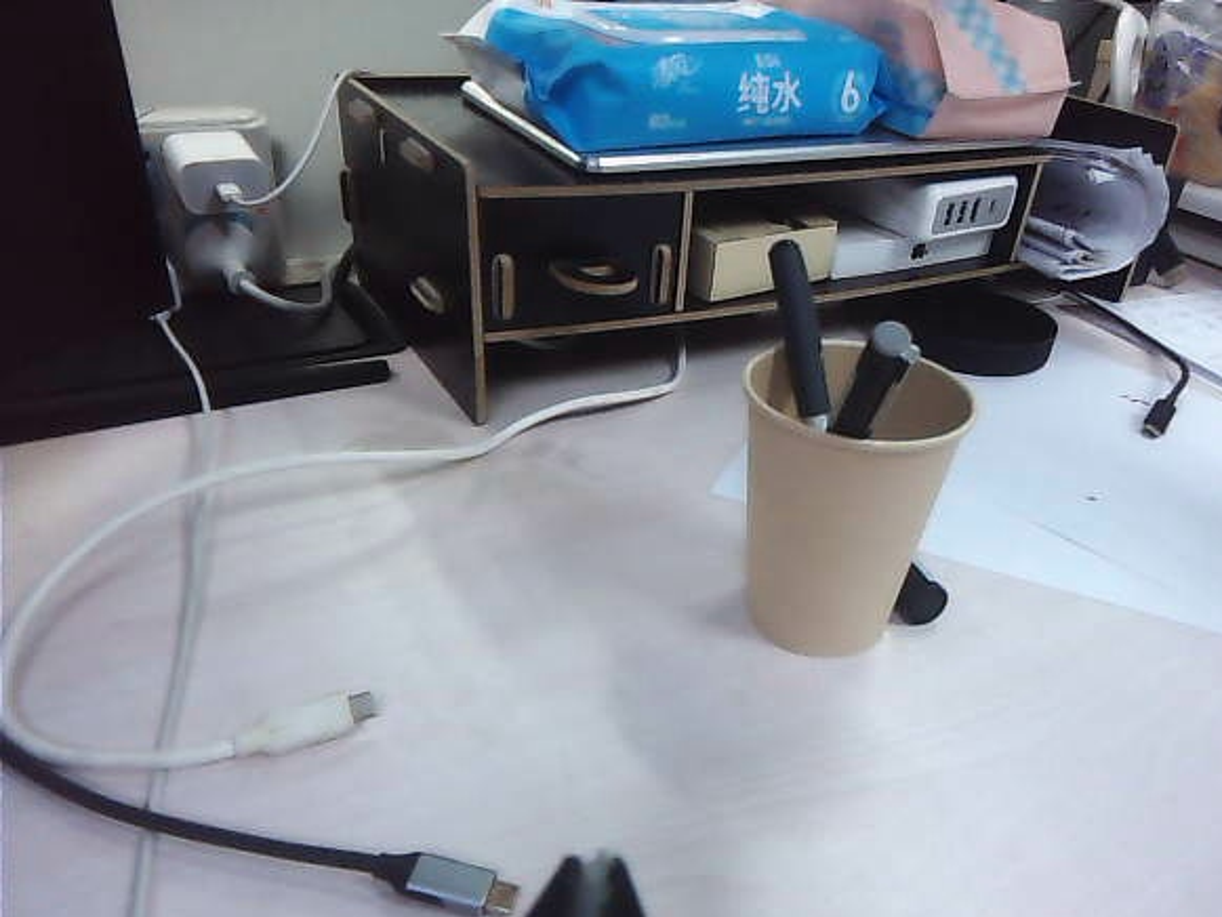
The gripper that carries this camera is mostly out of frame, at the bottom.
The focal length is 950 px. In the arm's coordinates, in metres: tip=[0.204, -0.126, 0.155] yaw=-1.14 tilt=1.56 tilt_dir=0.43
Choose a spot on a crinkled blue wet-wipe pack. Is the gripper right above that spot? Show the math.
Crinkled blue wet-wipe pack: pixel (674, 72)
Where the gripper would land: below the picture
Gap right in the picture ≈ -0.006 m
Gap up in the picture ≈ 0.397 m
Picture right, in the arm's axes = (cos(yaw), sin(yaw)) = (cos(-1.14), sin(-1.14)) = (0.418, -0.909)
Picture up, in the arm's axes = (-sin(yaw), cos(yaw)) = (0.909, 0.418)
Move = gap right * picture right + gap up * picture up = -0.006 * (0.418, -0.909) + 0.397 * (0.909, 0.418) = (0.358, 0.171) m
Goal = tip + move = (0.204, -0.126) + (0.358, 0.171) = (0.562, 0.045) m
Length of the move = sqrt(0.358^2 + 0.171^2) = 0.397 m
Lined up (within 0.02 m)? 0.397 >= 0.02, so no
